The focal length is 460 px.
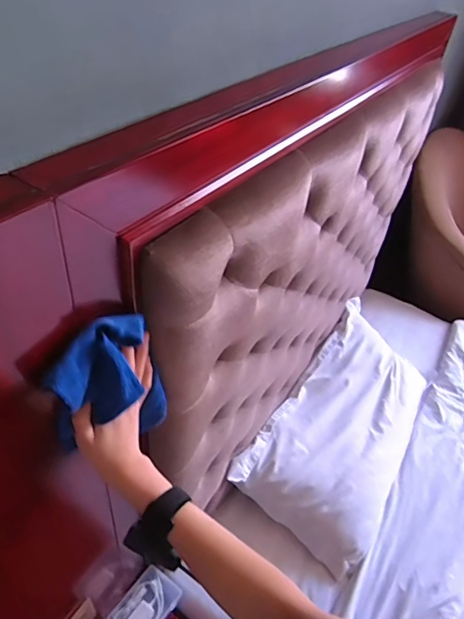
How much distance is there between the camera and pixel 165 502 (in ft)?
1.685

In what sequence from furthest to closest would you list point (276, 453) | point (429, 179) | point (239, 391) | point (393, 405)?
point (429, 179)
point (393, 405)
point (276, 453)
point (239, 391)

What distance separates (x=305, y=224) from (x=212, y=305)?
26.7cm

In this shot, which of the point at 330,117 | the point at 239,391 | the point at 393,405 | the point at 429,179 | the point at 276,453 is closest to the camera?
the point at 330,117

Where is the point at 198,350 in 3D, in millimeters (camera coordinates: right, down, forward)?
(-41, 50, 561)

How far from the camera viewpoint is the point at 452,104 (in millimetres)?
2133

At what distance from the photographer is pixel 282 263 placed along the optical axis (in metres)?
0.706

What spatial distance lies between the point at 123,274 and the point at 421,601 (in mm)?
994

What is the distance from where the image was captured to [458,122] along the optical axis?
2232 millimetres

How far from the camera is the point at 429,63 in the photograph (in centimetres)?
109.5

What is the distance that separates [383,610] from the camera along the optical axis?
38.00 inches

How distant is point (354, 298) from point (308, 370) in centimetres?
35.2

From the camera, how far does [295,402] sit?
1.217 meters

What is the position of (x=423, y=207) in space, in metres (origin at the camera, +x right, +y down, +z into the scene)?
(0.710, -0.375, 1.731)

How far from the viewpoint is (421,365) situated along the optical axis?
1.517 m

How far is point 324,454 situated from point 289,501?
0.470ft

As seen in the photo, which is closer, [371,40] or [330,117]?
[330,117]

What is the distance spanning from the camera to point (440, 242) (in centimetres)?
172.9

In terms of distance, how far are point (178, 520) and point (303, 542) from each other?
27.21 inches

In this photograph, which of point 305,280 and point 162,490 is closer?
point 162,490

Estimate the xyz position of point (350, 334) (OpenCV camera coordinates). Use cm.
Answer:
(35.5, 7.6, 138.3)

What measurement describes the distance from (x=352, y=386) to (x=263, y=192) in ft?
2.757

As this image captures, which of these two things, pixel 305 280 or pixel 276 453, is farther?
pixel 276 453
